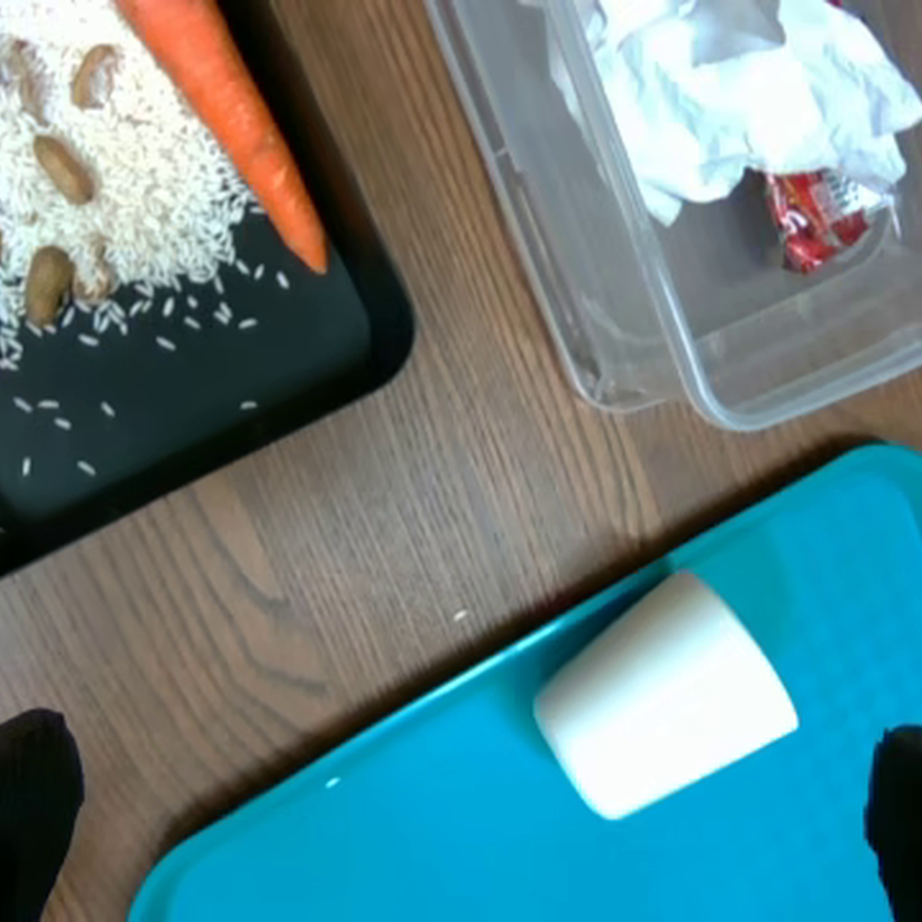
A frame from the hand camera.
### Loading items starting from the right side of the image, is the carrot loaded after or before the white cup?
after

### If the carrot were pushed directly toward the centre of the photo, which way would it move in the image, left or right?
right

### With pixel rows counted downward from the top edge, which has the larger row number, the white cup or the carrot?
the white cup

